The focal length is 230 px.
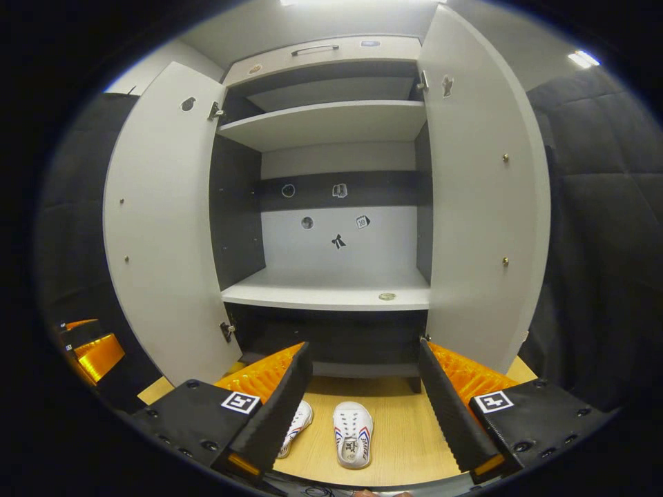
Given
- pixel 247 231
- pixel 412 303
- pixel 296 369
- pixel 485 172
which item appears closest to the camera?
pixel 296 369

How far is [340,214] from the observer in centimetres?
65.9

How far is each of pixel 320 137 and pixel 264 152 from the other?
0.730ft

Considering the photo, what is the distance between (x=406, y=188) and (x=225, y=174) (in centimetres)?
51.4

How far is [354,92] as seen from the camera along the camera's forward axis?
508 millimetres

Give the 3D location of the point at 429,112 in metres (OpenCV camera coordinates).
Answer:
(0.168, -0.292, 0.305)

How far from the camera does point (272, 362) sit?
0.113 metres

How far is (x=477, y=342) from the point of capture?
0.171 metres

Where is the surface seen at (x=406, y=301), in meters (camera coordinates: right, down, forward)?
(0.141, 0.115, 0.389)

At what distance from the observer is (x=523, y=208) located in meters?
0.107

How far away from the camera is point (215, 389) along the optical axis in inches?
2.79

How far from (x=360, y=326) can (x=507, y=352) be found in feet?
1.729

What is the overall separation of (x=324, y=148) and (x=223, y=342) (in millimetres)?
678

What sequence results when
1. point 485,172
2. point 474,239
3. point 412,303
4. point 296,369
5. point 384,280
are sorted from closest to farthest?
point 296,369 < point 485,172 < point 474,239 < point 412,303 < point 384,280

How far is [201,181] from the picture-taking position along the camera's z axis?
0.403 m

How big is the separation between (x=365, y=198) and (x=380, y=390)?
24.41 inches

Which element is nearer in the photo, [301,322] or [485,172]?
[485,172]

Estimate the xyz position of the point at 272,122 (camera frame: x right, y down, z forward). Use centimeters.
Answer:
(-15.6, -34.1, 43.4)

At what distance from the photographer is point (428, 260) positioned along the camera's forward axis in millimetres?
478

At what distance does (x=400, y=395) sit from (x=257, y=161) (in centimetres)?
88.3

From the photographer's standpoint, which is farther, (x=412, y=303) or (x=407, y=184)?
(x=407, y=184)

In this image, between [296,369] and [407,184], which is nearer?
[296,369]

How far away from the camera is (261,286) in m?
0.540
